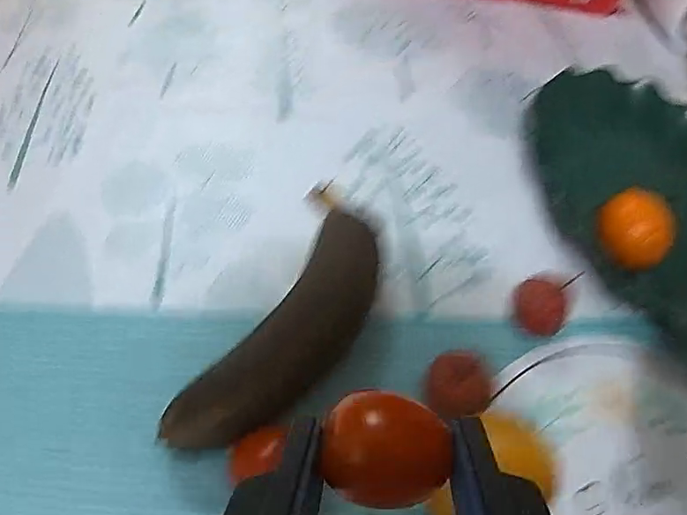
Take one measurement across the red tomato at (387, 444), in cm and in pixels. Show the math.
Physical span ≈ 2.5 cm
Edges: (382, 508), (392, 393)
Span in the image = √((392 − 382)² + (508 − 393)²) = 115 px
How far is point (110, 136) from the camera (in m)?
0.28
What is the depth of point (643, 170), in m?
0.35
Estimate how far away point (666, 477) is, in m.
0.24
